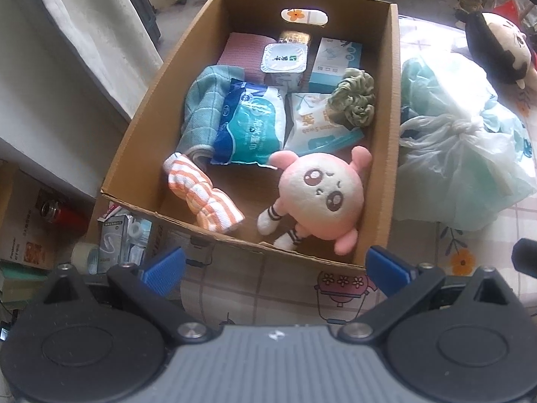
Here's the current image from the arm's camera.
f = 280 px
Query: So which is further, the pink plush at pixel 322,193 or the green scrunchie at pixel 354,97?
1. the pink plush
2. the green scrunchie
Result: 2. the green scrunchie
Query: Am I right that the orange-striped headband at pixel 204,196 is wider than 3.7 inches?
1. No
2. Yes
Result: 1. No
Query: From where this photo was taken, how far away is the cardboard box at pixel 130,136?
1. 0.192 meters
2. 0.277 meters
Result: 2. 0.277 meters
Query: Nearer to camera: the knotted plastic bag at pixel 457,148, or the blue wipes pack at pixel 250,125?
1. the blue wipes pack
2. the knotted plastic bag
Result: 2. the knotted plastic bag
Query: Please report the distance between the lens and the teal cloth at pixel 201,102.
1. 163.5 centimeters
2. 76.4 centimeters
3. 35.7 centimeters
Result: 3. 35.7 centimeters
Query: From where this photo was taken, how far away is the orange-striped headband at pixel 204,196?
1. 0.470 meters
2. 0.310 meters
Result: 2. 0.310 meters
